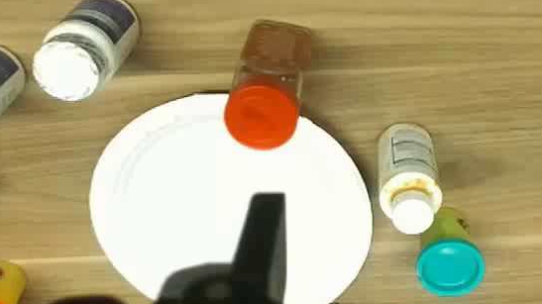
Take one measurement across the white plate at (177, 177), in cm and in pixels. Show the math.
Real size: about 21.5 cm
Opposite edges: (91, 185), (372, 217)
Size in the image = sqrt((372 - 91)^2 + (217 - 185)^2) = 283 px
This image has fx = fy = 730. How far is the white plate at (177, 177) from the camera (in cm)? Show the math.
Distance from the camera = focal length * real size / size in the image = 730 * 21.5 / 283 = 55.5 cm
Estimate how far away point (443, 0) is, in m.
0.497
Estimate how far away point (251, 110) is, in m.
0.421
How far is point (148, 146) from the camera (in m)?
0.548
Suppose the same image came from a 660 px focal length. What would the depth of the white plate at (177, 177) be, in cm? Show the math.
Distance from the camera = focal length * real size / size in the image = 660 * 21.5 / 283 = 50.1 cm
